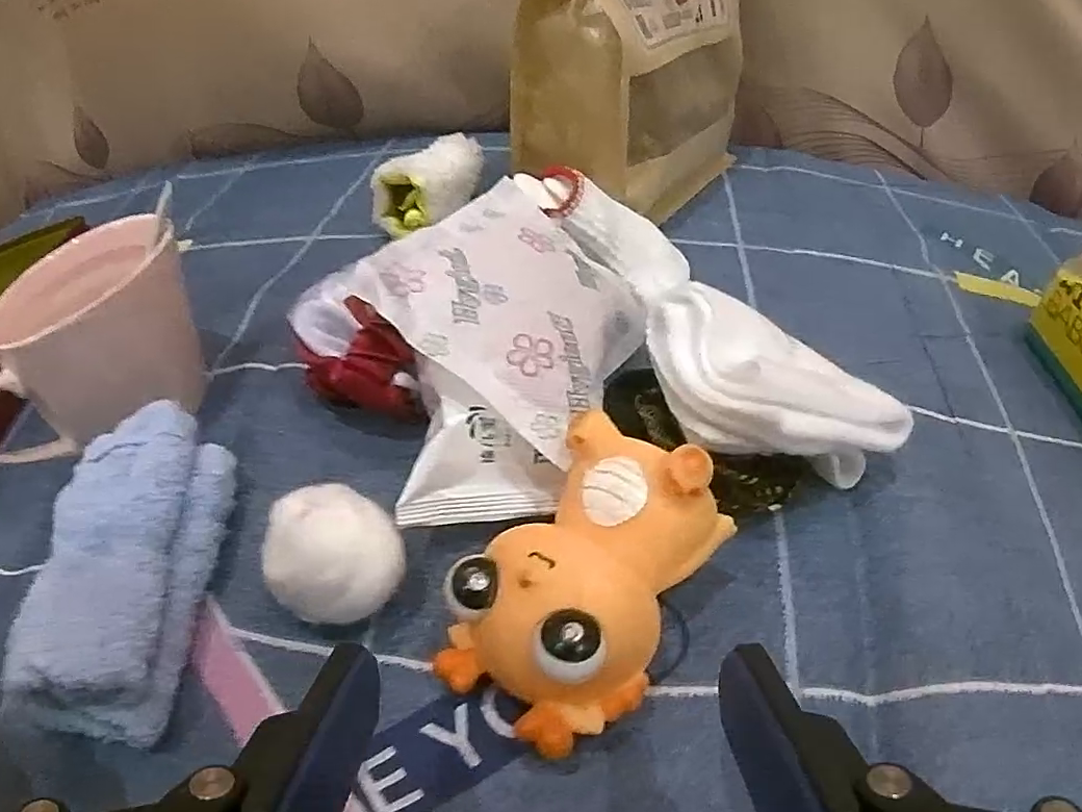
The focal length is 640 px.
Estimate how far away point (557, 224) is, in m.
0.24
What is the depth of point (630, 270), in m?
0.26
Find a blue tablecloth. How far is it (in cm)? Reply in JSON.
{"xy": [968, 718], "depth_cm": 15.3}
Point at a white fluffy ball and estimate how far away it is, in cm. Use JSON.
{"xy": [330, 549], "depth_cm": 16.8}
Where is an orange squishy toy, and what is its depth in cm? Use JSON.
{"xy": [583, 583], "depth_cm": 14.7}
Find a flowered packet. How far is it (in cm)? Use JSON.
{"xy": [519, 343], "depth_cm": 18.8}
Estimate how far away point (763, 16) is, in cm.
34.6
